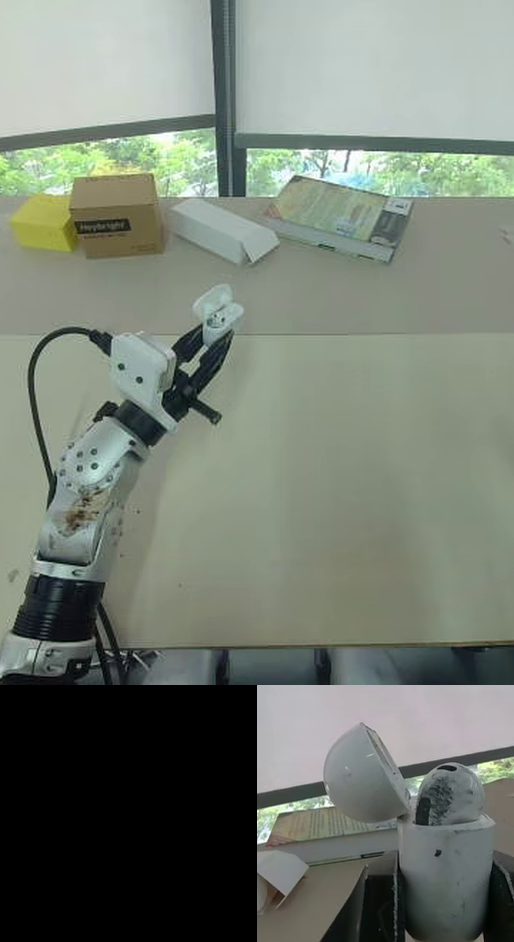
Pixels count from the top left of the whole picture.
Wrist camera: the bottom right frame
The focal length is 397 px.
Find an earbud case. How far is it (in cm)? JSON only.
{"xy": [445, 873], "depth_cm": 7.7}
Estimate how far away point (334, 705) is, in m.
0.780
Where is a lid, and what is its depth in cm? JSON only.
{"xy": [364, 772], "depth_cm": 7.9}
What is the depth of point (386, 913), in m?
0.068
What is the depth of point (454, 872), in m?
0.077
